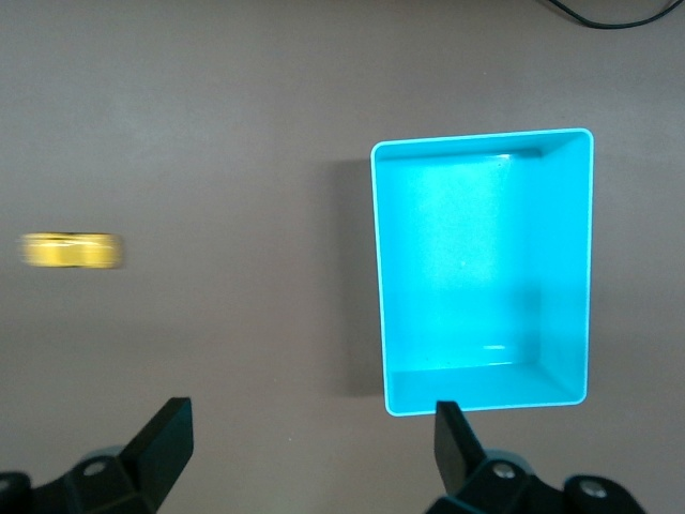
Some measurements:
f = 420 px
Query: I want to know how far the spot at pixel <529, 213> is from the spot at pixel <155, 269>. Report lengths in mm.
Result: 517 mm.
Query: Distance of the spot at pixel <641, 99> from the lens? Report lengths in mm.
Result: 534 mm.
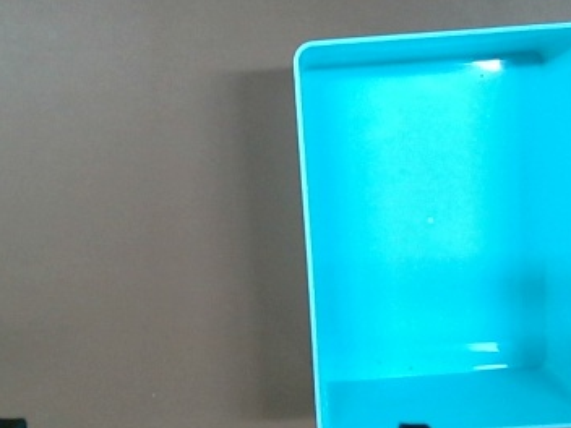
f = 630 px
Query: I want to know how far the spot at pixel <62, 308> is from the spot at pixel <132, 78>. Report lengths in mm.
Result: 227 mm.
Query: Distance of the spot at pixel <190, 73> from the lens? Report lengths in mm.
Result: 564 mm.
